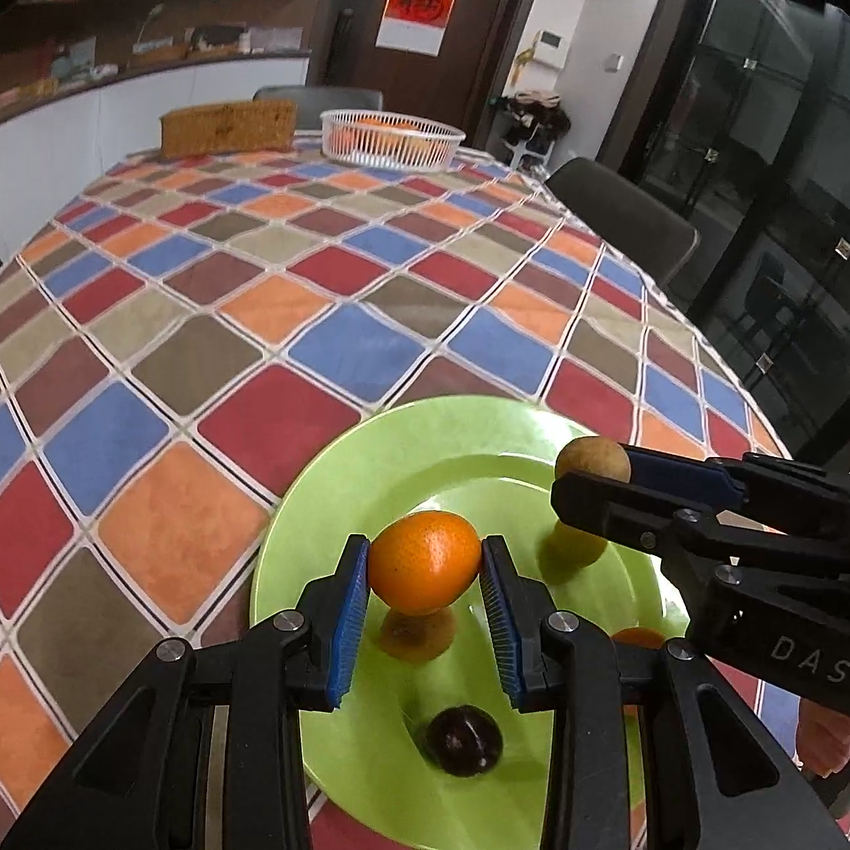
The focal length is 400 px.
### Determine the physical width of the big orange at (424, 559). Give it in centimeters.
3.2 centimeters

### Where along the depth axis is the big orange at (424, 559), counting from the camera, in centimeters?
10.1 centimeters

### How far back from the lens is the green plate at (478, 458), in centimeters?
20.1 centimeters

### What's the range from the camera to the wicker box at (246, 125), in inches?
19.1 inches

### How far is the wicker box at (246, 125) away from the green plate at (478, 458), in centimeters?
71.7 centimeters

